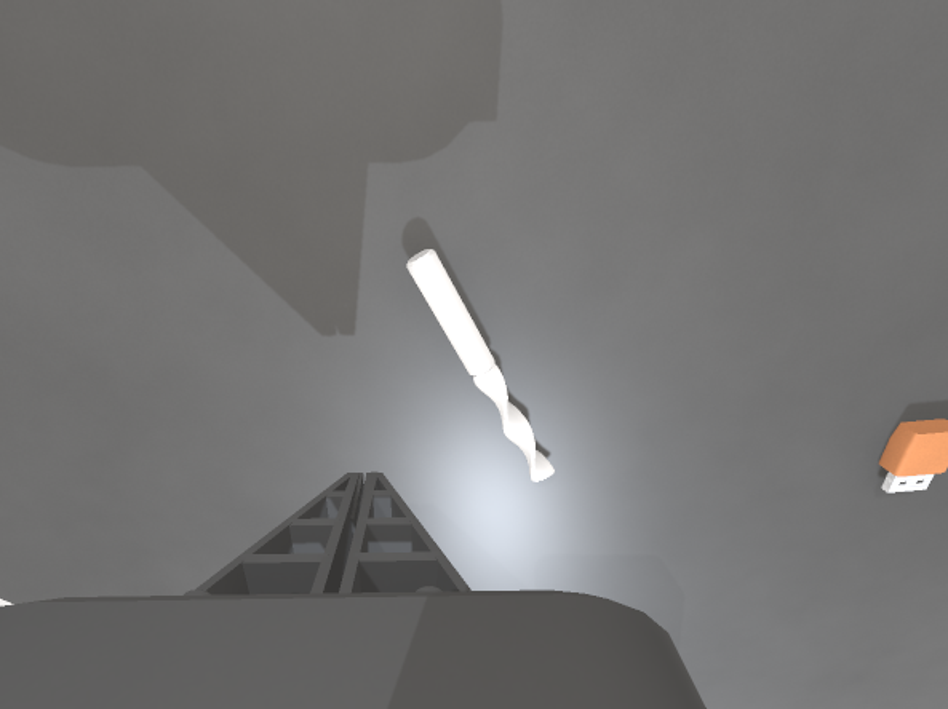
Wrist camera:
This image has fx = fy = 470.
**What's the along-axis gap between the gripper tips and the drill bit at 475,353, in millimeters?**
~22 millimeters

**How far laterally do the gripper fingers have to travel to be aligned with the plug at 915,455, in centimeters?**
right: 18.4 centimeters

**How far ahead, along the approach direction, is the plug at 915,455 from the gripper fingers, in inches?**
~1.0 inches

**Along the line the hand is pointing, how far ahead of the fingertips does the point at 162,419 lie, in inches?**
~1.2 inches

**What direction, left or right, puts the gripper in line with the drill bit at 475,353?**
right

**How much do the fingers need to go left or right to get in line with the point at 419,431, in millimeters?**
right: 14 millimeters

